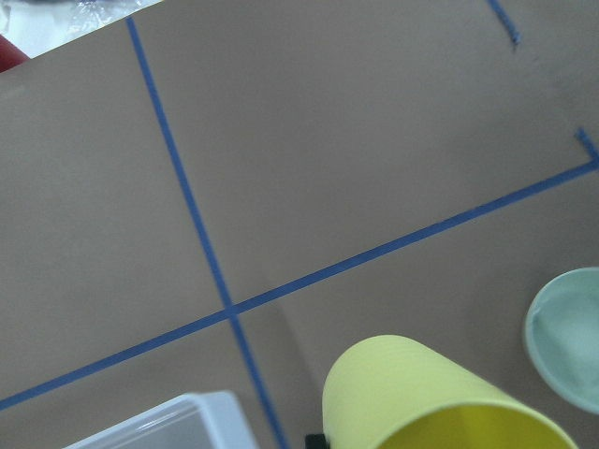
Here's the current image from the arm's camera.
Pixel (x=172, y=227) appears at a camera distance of 472 mm.
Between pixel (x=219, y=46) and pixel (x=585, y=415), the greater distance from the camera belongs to pixel (x=219, y=46).
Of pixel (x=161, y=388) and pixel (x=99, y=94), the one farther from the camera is pixel (x=99, y=94).
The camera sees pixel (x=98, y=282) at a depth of 470 mm.
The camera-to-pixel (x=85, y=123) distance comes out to 519 mm.
